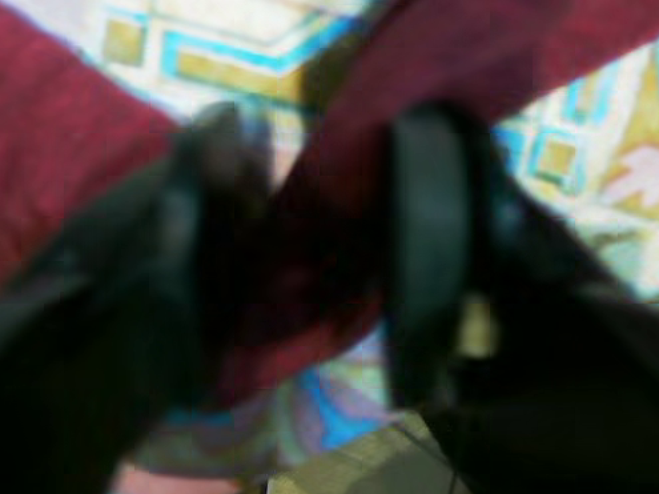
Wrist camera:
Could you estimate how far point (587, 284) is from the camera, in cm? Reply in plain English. Measured from the camera, point (587, 284) is 7.7cm away.
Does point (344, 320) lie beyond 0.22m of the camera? No.
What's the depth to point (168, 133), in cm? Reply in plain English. In camera coordinates, point (168, 133) has a depth of 11.7cm.
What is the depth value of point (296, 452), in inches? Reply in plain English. Point (296, 452) sits 5.9in from the camera.
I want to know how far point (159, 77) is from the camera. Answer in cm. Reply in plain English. Point (159, 77) sits 12.1cm from the camera.
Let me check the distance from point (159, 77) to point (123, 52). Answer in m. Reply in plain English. Between point (159, 77) and point (123, 52), the distance is 0.007m.
